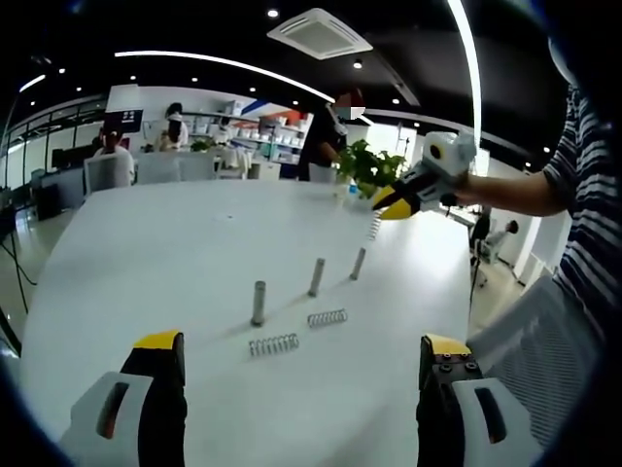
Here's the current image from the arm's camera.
Report the depth difference of the surface at (x=297, y=68) with respect to the surface at (x=364, y=404). The depth of the surface at (x=297, y=68) exceeds that of the surface at (x=364, y=404) by 3.15 m.
does the surface at (x=267, y=67) sit closer to the lens than the surface at (x=323, y=160) does No
Determine the additional camera distance of the surface at (x=313, y=166) over the surface at (x=392, y=231). The extra depth of the surface at (x=313, y=166) over the surface at (x=392, y=231) is 0.79 m.
what is distance of the surface at (x=181, y=306) to the camera From the viewpoint of this photo, the surface at (x=181, y=306) is 0.21 m away.
How far apart, point to point, are the surface at (x=297, y=68) and the surface at (x=267, y=67)? The segment joining the surface at (x=297, y=68) and the surface at (x=267, y=67) has a length of 0.68 m.
Tell me the distance between the surface at (x=392, y=231) and the surface at (x=181, y=306). The distance of the surface at (x=392, y=231) from the surface at (x=181, y=306) is about 0.68 m.
Distance, the surface at (x=313, y=166) to the surface at (x=364, y=404)? Measured point to point, the surface at (x=313, y=166) and the surface at (x=364, y=404) are 1.53 m apart.
